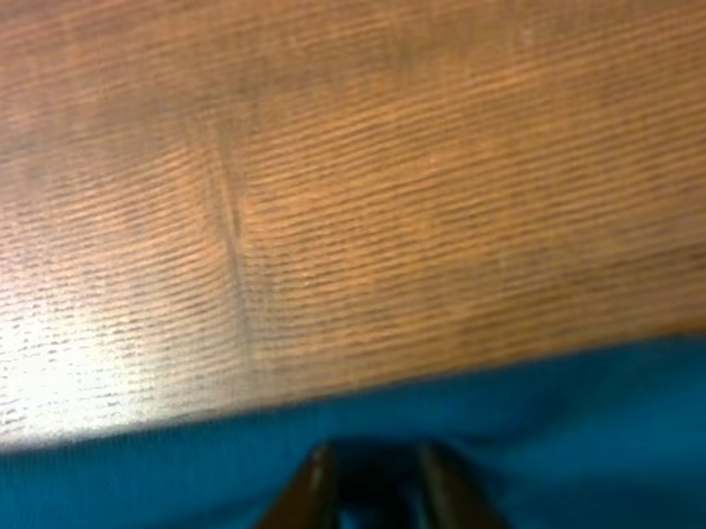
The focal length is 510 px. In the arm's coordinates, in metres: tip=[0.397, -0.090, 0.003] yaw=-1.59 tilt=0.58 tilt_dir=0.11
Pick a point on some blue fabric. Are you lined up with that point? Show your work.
Blue fabric: at (673, 450)
Where the gripper would land: (395, 452)
Gap right in the picture ≈ 0.056 m
Gap up in the picture ≈ 0.002 m
Picture right, in the arm's axes = (cos(yaw), sin(yaw)) = (cos(-1.59), sin(-1.59)) = (-0.019, -1.000)
Picture up, in the arm's axes = (-sin(yaw), cos(yaw)) = (1.000, -0.019)
Move = gap right * picture right + gap up * picture up = 0.056 * (-0.019, -1.000) + 0.002 * (1.000, -0.019) = (0.001, -0.056) m
Goal = tip + move = (0.397, -0.090) + (0.001, -0.056) = (0.398, -0.146) m
Distance to move = sqrt(0.001^2 + (-0.056)^2) = 0.056 m
Lined up (within 0.02 m)? 0.056 >= 0.02, so no
